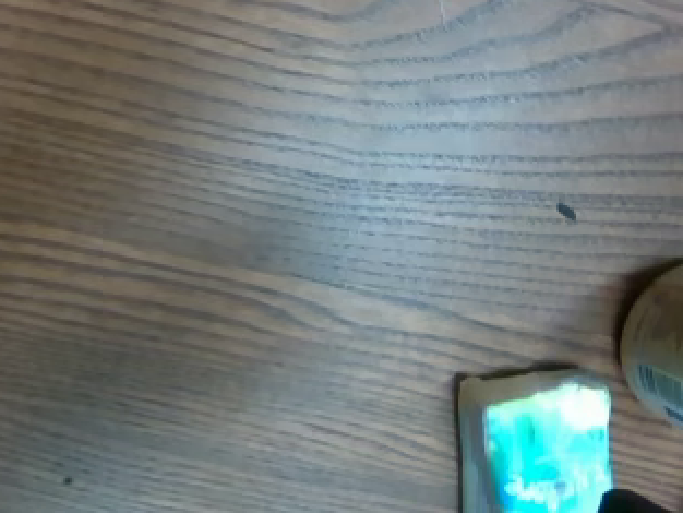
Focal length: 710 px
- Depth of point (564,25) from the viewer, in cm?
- 27.6 cm.
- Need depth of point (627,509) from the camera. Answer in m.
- 0.093 m.
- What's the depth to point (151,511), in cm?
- 27.2 cm.
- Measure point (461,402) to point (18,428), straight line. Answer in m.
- 0.172 m.
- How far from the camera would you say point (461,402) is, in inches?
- 11.1 in.
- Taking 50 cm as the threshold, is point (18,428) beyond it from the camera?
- No.
